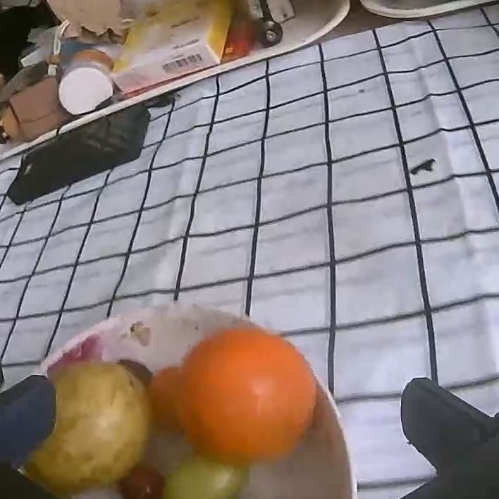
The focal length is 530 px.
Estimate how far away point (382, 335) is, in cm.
23.3
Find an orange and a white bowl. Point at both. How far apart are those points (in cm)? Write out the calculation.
Orange: pixel (246, 397), depth ≈ 18.5 cm
White bowl: pixel (309, 483), depth ≈ 18.8 cm
Difference across the image ≈ 4.4 cm
Depth difference = 18.8 − 18.5 = 0.3 cm
Total distance = √(difference across the image² + depth difference²) = √(4.4² + 0.3²) = 4.4 cm
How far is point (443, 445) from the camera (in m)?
0.102
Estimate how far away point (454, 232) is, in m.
0.248
